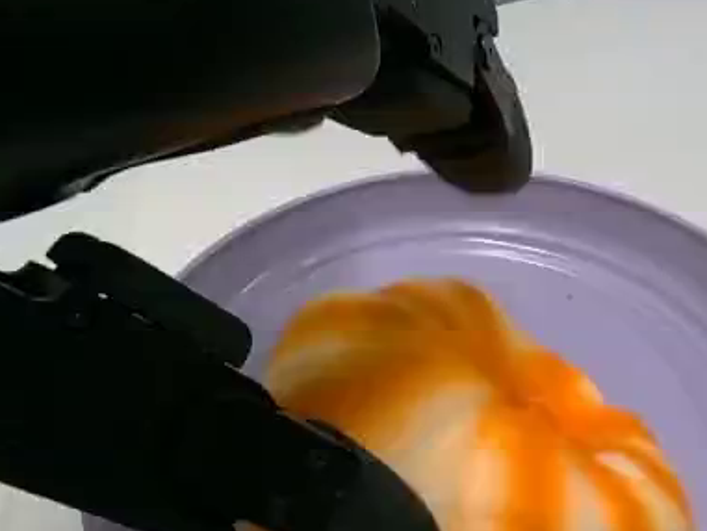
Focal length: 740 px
* **the point at x=698, y=112 camera distance:** 12 inches
* **farthest of the point at x=552, y=218 and the point at x=657, y=77:** the point at x=657, y=77
* **depth at the point at x=297, y=147:** 13 inches
